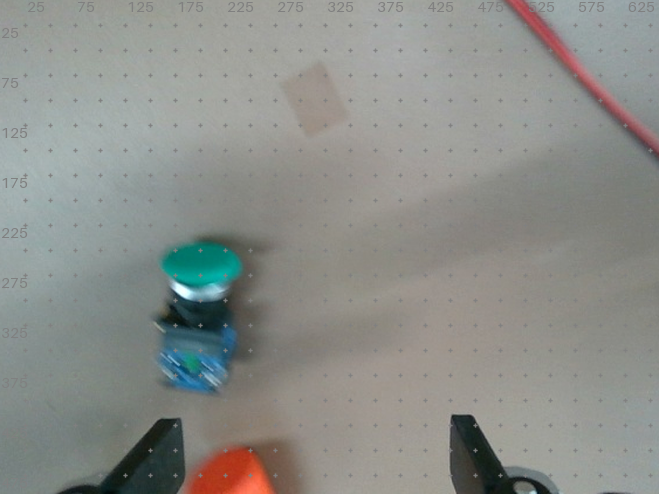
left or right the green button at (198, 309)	left
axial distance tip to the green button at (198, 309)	7 cm
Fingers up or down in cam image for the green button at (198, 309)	up
